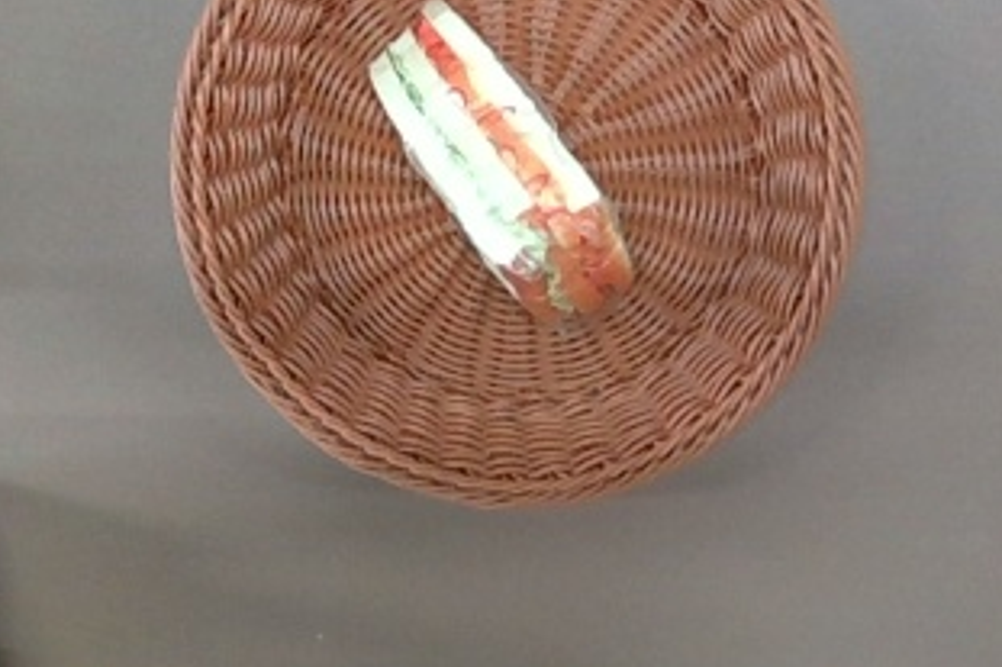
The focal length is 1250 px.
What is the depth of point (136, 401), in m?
0.610
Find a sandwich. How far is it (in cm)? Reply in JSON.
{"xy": [501, 159], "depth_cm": 47.8}
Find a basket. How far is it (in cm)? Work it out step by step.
Location: (294, 24)
Endpoints: (172, 161), (861, 161)
Size in pixels = 861 - 172 = 689 px
True size ~ 29.2 cm
Distance = focal length * true size / size in pixels = 1250 * 29.2 / 689 = 53.0 cm
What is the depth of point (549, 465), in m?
0.568
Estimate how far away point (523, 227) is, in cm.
46.2
